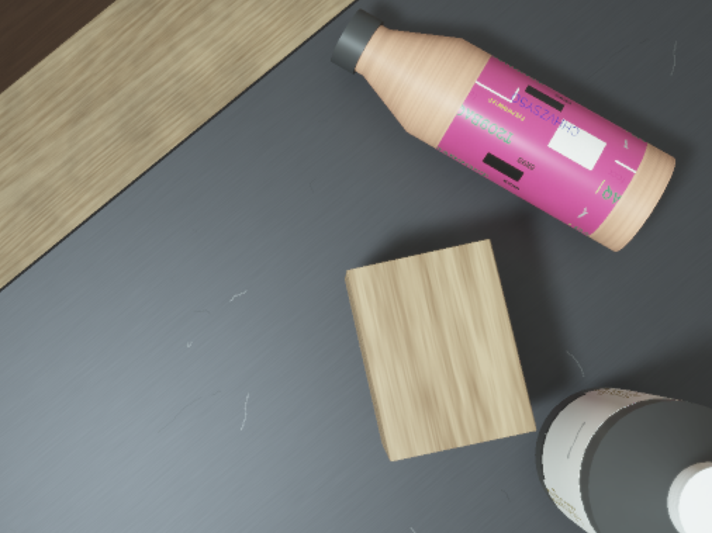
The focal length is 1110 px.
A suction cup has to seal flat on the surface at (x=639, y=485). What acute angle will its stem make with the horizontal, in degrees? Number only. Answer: 34
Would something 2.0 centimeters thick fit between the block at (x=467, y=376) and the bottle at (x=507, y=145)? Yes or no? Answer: yes
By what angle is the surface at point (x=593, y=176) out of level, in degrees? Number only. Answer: 14
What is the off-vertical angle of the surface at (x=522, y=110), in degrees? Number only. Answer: 81
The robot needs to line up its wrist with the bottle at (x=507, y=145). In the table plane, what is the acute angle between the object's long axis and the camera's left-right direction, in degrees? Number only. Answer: 31
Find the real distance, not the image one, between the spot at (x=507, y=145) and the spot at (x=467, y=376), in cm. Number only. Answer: 11.2
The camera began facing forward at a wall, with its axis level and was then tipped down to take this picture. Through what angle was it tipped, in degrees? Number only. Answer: 86
